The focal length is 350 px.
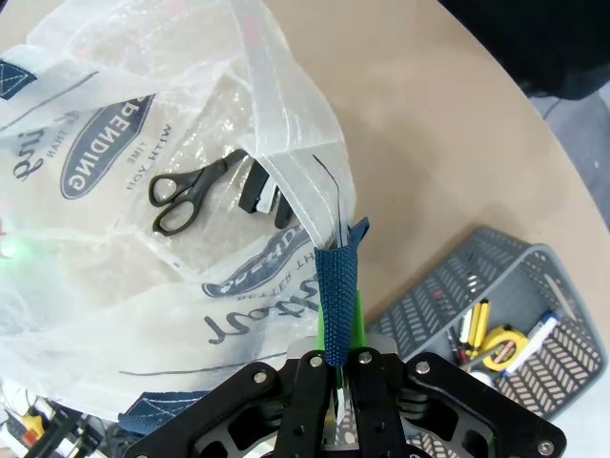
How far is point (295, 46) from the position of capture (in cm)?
34.9

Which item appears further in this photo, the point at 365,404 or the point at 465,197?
the point at 465,197

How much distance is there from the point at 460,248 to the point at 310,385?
321 millimetres

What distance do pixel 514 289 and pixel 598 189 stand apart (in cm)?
119.9

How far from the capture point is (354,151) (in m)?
0.367

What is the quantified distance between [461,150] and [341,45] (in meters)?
0.180

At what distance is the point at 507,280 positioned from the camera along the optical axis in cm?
38.3

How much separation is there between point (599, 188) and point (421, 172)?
4.269 ft

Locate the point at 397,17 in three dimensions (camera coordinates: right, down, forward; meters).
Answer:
(0.101, -0.249, 0.334)

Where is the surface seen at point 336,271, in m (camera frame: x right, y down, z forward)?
(0.009, 0.012, 0.112)

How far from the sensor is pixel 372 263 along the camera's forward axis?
0.392 metres

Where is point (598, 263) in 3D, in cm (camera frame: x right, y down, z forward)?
(41.4, 4.1, 37.4)

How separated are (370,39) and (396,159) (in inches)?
5.55

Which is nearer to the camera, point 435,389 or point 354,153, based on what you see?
point 435,389

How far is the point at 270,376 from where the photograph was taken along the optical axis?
104 millimetres

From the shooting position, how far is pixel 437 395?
9.2cm

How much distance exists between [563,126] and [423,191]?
1.153 m

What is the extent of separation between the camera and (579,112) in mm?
1025

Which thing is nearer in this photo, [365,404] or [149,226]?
[365,404]

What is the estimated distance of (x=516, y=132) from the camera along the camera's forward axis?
35.2 cm

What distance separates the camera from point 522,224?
1.223 feet
